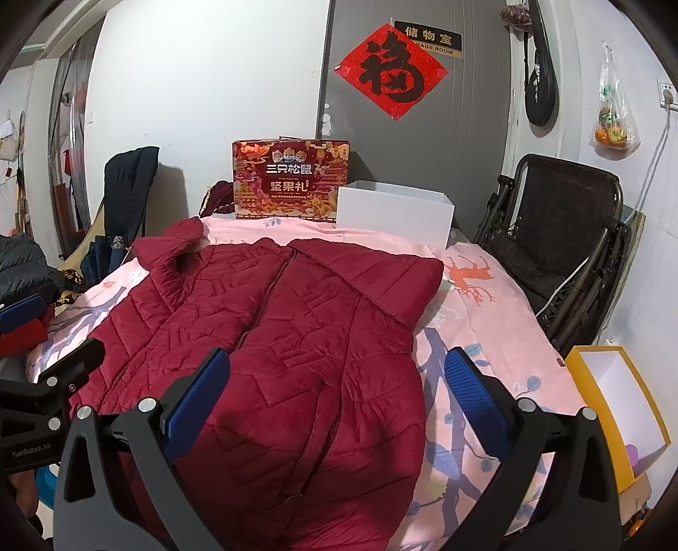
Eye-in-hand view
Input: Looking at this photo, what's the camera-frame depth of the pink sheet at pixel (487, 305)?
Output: ~53.0 cm.
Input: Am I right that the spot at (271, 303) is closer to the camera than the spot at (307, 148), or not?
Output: Yep.
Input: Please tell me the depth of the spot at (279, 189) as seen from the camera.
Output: ~85.3 cm.
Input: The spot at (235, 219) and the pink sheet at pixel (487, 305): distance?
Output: ~86.4 cm.
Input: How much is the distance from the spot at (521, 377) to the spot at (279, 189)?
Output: ~87.0 cm.
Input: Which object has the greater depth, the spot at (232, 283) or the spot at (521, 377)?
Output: The spot at (232, 283).
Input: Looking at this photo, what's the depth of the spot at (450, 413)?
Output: ~29.6 cm.
